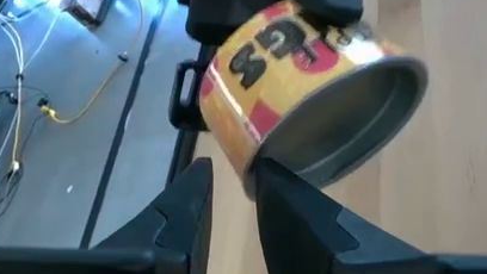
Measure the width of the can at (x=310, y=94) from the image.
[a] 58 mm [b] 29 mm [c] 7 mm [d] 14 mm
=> a
